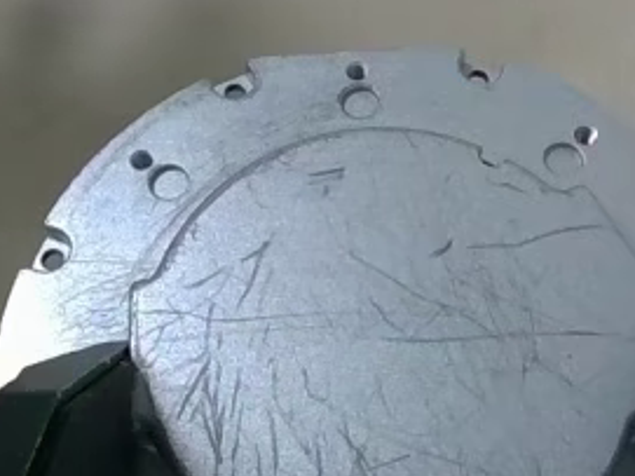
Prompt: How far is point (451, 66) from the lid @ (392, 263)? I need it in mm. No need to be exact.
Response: 28 mm

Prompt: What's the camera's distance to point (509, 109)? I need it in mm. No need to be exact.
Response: 113 mm

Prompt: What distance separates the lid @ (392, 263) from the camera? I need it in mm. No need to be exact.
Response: 103 mm

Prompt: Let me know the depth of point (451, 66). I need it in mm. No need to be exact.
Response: 116 mm

